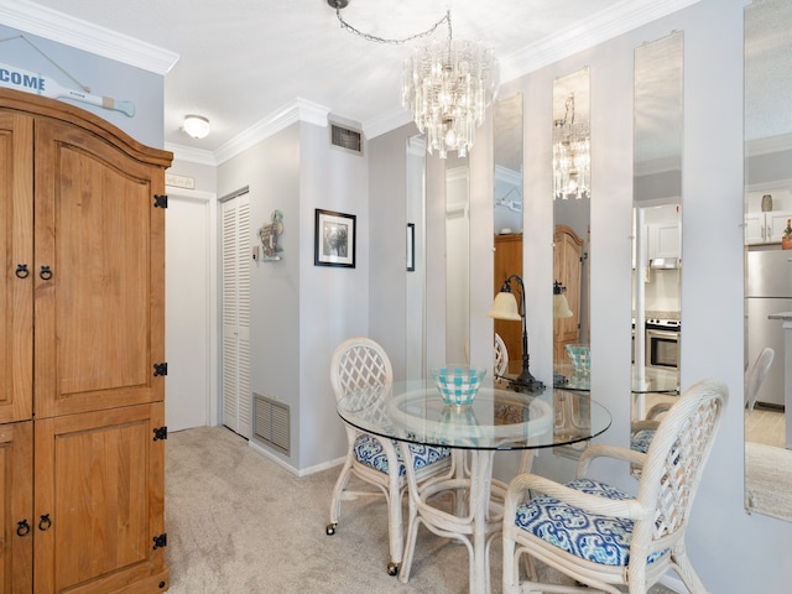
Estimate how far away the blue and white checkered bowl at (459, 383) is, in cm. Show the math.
Opposite edges: (432, 373), (485, 373)
Real span ≈ 23.6 cm
Span in the image = 485 - 432 = 53 px
Focal length ≈ 430 px
Depth = focal length × real span / span in the image = 430 × 23.6 / 53 = 191.5 cm
